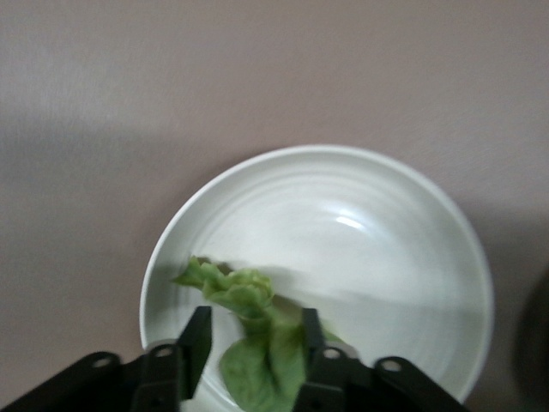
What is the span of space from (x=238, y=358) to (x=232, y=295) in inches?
1.18

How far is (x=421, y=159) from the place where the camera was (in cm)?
19.9

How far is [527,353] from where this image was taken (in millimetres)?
218

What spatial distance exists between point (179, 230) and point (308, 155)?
3.15 inches

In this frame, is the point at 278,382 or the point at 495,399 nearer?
the point at 278,382

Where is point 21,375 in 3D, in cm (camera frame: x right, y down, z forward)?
(-16.7, 10.8, 21.6)

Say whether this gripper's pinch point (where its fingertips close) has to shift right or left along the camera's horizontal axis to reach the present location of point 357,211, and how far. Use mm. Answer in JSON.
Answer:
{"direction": "right", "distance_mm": 57}

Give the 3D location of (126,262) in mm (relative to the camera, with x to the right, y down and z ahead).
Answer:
(-94, 33, 206)

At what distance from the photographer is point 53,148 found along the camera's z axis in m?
0.195

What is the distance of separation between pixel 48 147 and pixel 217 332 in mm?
150

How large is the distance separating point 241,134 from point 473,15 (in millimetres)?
149

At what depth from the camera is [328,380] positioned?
97 millimetres

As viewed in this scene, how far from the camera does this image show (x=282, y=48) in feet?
0.621

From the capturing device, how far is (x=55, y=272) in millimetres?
206

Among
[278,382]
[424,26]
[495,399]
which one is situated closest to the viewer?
[278,382]

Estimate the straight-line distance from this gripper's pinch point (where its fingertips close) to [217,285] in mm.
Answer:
32

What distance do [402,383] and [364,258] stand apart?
0.340 ft

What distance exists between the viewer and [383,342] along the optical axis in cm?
20.5

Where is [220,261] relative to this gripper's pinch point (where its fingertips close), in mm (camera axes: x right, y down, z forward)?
(-23, -32, 32)

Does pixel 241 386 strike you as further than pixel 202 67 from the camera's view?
No

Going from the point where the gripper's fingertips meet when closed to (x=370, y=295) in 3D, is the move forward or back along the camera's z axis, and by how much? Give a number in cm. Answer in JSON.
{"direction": "forward", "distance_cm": 3.8}

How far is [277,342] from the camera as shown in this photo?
0.155 metres

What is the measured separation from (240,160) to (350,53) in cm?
8.8

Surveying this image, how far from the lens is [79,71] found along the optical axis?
0.621ft

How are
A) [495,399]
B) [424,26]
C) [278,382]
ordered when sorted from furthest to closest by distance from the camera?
[495,399]
[424,26]
[278,382]

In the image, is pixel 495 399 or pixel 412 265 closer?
pixel 412 265

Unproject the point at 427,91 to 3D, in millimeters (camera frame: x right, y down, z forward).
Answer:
(88, -69, 194)
